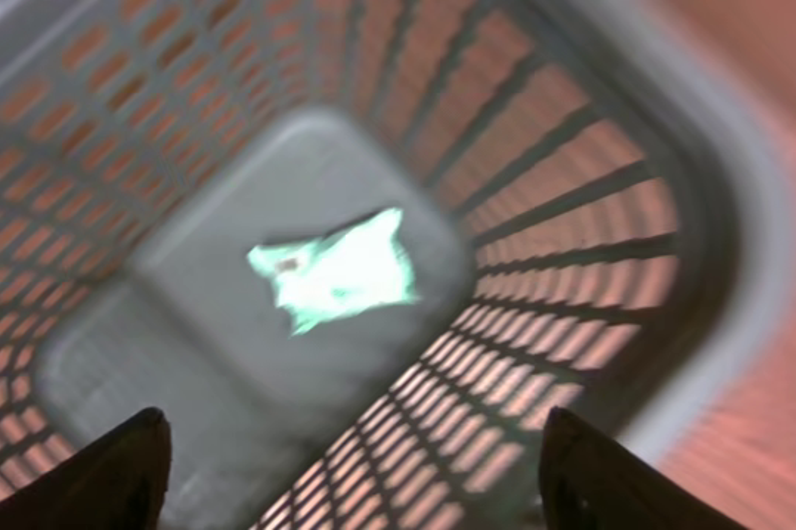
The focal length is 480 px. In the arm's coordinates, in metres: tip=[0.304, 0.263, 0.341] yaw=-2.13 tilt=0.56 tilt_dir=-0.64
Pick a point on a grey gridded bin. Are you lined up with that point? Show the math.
Grey gridded bin: pixel (141, 136)
Where the gripper would land: (326, 341)
Error right in the image ≈ -0.115 m
Error up in the image ≈ 0.131 m
Image right, in the arm's axes = (cos(yaw), sin(yaw)) = (cos(-2.13), sin(-2.13)) = (-0.531, -0.848)
Image up, in the arm's axes = (-sin(yaw), cos(yaw)) = (0.848, -0.531)
Move = error right * image right + error up * image up = -0.115 * (-0.531, -0.848) + 0.131 * (0.848, -0.531) = (0.172, 0.028) m
New position = tip + move = (0.304, 0.263) + (0.172, 0.028) = (0.476, 0.291) m
Length of the move = sqrt(0.172^2 + 0.028^2) = 0.174 m
Lined up (within 0.02 m)? 0.174 >= 0.02, so no
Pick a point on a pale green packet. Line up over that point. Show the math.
Pale green packet: pixel (340, 273)
Where the gripper would land: (326, 341)
Error right in the image ≈ 0.012 m
Error up in the image ≈ 0.058 m
Image right, in the arm's axes = (cos(yaw), sin(yaw)) = (cos(-2.13), sin(-2.13)) = (-0.531, -0.848)
Image up, in the arm's axes = (-sin(yaw), cos(yaw)) = (0.848, -0.531)
Move = error right * image right + error up * image up = 0.012 * (-0.531, -0.848) + 0.058 * (0.848, -0.531) = (0.043, -0.041) m
New position = tip + move = (0.304, 0.263) + (0.043, -0.041) = (0.347, 0.222) m
Length of the move = sqrt(0.043^2 + (-0.041)^2) = 0.059 m
Lined up before the move (within 0.02 m)? 0.059 >= 0.02, so no
